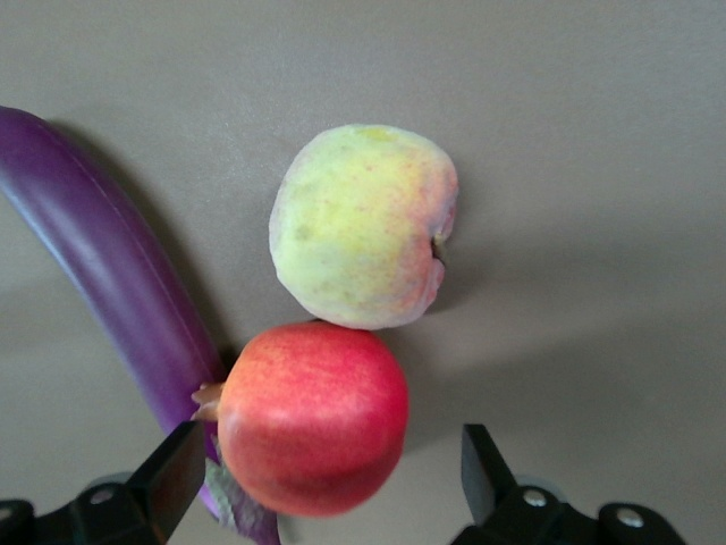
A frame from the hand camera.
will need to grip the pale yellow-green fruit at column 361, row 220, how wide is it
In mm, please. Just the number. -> 57
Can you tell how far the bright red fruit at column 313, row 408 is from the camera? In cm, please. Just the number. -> 15.0
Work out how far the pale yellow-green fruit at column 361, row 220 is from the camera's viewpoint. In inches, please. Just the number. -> 5.2
